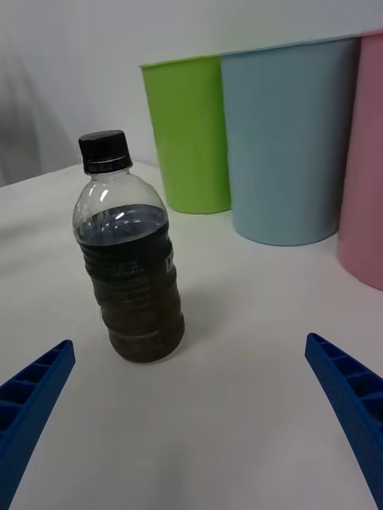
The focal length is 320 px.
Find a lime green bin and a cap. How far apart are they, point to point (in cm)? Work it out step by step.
Lime green bin: pixel (187, 108), depth: about 42.6 cm
Cap: pixel (100, 151), depth: about 19.3 cm
Offset across the image: about 14.8 cm
Depth offset = 42.6 - 19.3 = 23.3 cm
Straight-line distance = sqrt(offset across the image^2 + depth offset^2) = sqrt(14.8^2 + 23.3^2) = 27.6 cm
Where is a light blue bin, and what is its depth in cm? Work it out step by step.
Pixel: (289, 128)
Edges: (289, 46), (304, 243)
Size in the image = sqrt((304 - 289)^2 + (243 - 46)^2) = 198 px
True size: about 21.5 cm
Depth = focal length * true size / size in the image = 320 * 21.5 / 198 = 34.7 cm
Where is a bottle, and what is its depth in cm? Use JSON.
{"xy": [121, 231], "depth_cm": 20.5}
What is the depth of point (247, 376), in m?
0.245
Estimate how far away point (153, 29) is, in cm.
59.6
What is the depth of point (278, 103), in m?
0.314
